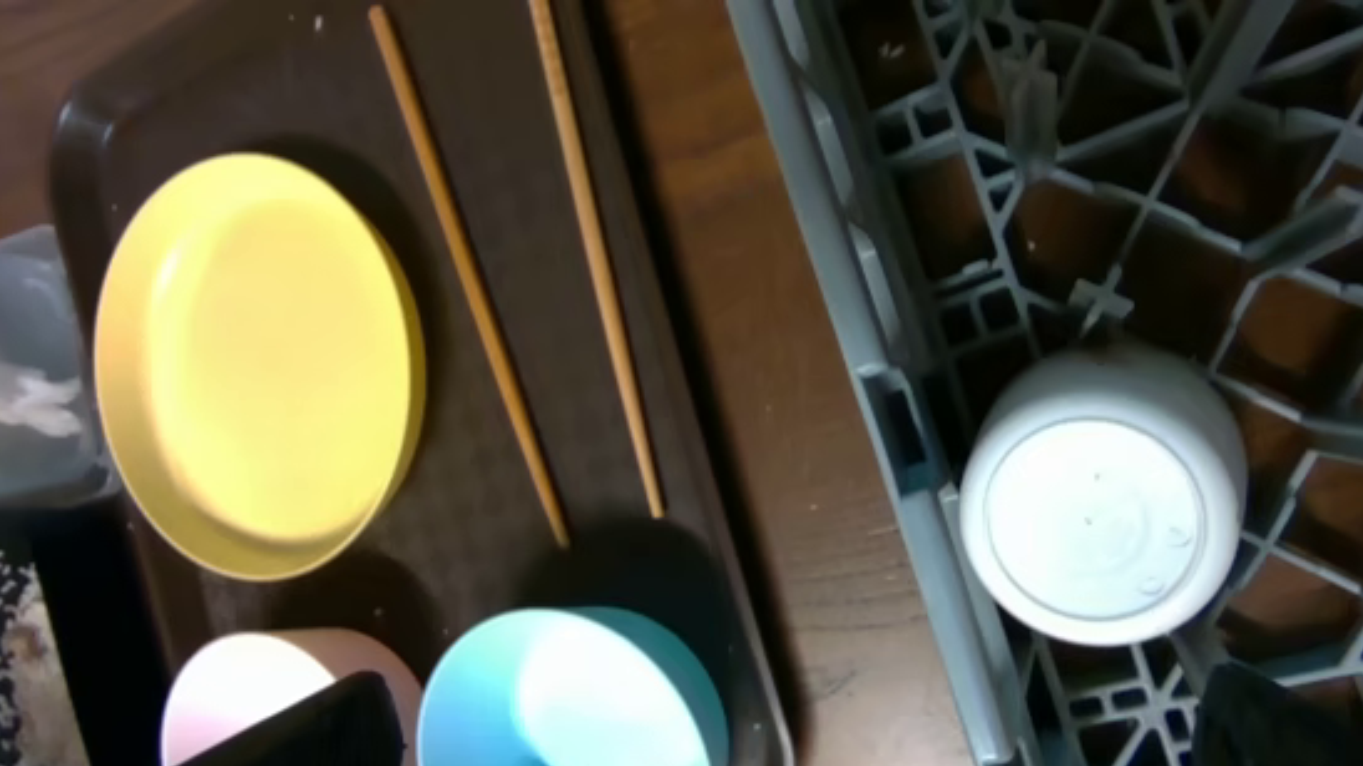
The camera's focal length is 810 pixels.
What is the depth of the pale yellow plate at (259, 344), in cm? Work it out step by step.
Actual size ≈ 18.4 cm
Opposite edges: (259, 155), (259, 578)
Apparent size = 578 - 155 = 423 px
Distance from the camera = focal length · actual size / apparent size = 810 · 18.4 / 423 = 35.2 cm
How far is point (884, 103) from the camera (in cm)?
27.5
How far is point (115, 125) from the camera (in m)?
0.385
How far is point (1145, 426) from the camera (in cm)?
16.6
